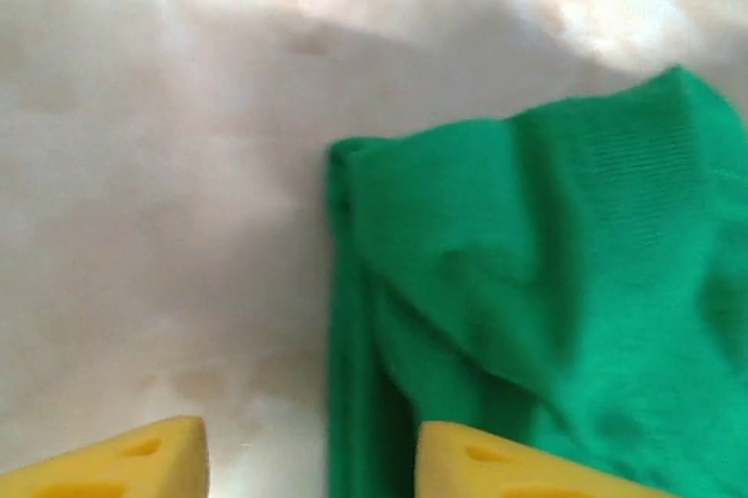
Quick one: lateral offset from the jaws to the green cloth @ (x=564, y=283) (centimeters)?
4.8 cm to the right
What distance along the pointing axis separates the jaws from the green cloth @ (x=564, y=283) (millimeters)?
31 mm
